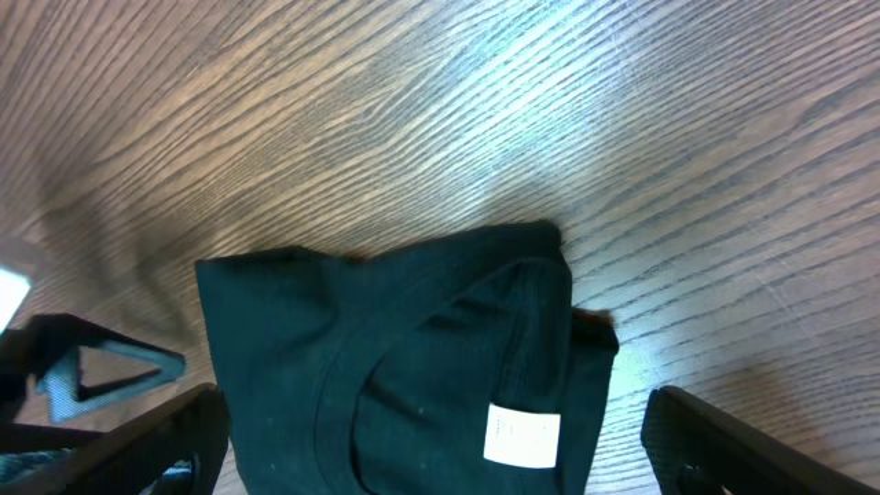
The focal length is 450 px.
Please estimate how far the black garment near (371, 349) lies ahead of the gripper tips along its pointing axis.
Roughly 12.9 cm

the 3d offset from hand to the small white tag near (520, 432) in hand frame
4.0 cm to the right / 9.8 cm down / 8.5 cm forward

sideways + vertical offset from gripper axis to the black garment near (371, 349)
3.6 cm to the left / 8.4 cm down

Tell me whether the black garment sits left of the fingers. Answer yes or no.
Yes

